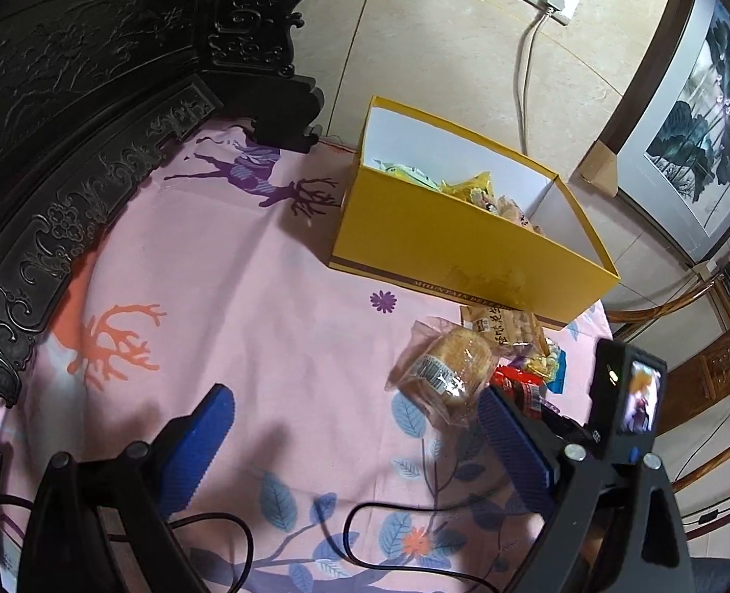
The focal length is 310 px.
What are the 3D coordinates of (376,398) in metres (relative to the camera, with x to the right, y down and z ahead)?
(0.010, 0.084, 0.251)

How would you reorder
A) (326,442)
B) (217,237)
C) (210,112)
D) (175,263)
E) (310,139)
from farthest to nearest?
(310,139) → (210,112) → (217,237) → (175,263) → (326,442)

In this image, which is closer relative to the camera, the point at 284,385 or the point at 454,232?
the point at 284,385

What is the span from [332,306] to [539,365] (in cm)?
23.4

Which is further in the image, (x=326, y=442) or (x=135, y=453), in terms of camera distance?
(x=326, y=442)

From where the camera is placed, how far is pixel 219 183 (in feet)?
1.145

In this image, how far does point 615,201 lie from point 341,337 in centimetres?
69.4

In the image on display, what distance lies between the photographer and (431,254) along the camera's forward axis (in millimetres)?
289

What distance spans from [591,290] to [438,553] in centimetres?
31.9

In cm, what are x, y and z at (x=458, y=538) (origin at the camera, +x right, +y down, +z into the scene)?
(7.8, 19.7, 19.2)

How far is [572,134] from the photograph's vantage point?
434mm

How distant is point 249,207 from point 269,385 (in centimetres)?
21.2

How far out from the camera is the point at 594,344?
0.381 metres

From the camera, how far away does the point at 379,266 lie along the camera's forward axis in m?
0.309

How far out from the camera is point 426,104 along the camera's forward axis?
1.458 ft

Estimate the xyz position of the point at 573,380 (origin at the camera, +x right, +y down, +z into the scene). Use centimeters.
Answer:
(26.8, 10.7, 32.8)

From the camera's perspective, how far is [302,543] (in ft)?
0.544

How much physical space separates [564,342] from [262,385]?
14.89 inches

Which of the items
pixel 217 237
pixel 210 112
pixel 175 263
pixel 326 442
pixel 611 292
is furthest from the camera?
pixel 611 292

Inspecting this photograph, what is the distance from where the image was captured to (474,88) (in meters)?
0.409

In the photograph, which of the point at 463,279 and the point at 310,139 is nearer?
the point at 463,279

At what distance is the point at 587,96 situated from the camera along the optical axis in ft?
1.200

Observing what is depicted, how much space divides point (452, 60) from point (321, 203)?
318 millimetres
